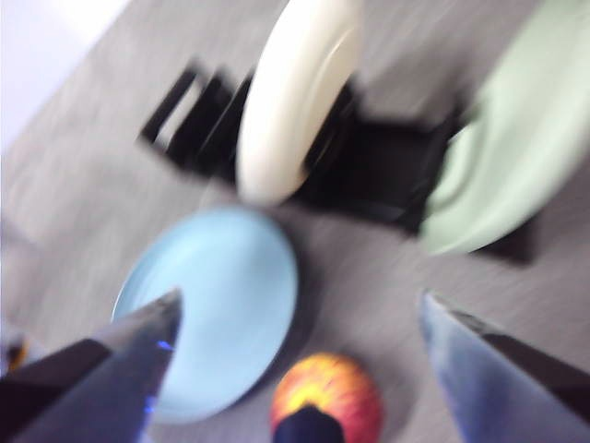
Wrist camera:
What's the depth of the apple at column 327, row 398 in this frame?

263 millimetres

the depth at the blue plate at column 217, row 299?

405 millimetres

How far does pixel column 183, row 387 lie from the point of view of this shot?

369 millimetres

